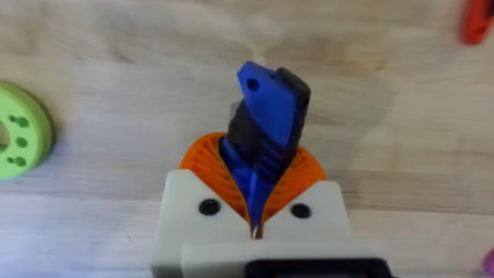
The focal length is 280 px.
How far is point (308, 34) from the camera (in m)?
0.26
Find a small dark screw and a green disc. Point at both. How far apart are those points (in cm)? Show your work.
Small dark screw: pixel (210, 207), depth ≈ 13.9 cm
Green disc: pixel (25, 120), depth ≈ 25.6 cm
Gap across the image ≈ 19.2 cm
Depth gap = 25.6 − 13.9 = 11.7 cm
Straight-line distance = √(gap across the image² + depth gap²) = √(19.2² + 11.7²) = 22.5 cm
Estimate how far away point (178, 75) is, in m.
0.27
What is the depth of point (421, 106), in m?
0.28
